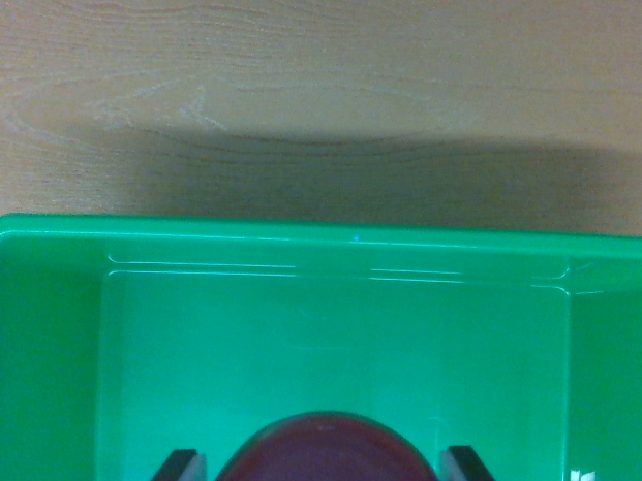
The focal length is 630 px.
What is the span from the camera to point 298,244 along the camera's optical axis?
34.5cm

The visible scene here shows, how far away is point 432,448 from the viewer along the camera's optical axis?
0.461 meters

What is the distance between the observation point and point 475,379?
0.463 metres

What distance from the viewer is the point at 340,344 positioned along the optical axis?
0.462m

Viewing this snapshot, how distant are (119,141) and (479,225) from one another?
27.2 centimetres

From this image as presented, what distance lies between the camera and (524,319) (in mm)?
465

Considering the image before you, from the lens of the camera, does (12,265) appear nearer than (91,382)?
Yes

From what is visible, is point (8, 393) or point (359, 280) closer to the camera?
point (8, 393)

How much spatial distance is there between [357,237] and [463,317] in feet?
0.527

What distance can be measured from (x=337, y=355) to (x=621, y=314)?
0.633ft

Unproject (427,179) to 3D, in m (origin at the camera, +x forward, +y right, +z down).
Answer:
(0.469, 0.079, -0.046)

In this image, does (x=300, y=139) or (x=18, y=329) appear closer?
(x=18, y=329)

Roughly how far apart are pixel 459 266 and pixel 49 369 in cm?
26.9

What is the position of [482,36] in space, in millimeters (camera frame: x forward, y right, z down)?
(471, 119, -151)

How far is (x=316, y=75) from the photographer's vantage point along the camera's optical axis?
46.9 centimetres

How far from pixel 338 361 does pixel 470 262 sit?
131mm

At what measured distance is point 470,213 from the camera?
46.9cm

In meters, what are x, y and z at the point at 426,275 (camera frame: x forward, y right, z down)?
(0.461, 0.077, 0.025)

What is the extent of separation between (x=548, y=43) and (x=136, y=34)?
0.993ft

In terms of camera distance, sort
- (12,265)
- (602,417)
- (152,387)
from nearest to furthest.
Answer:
(12,265) < (602,417) < (152,387)

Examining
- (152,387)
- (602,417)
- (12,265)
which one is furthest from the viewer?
(152,387)

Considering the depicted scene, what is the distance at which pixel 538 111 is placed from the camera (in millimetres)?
470

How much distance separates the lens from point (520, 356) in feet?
1.522
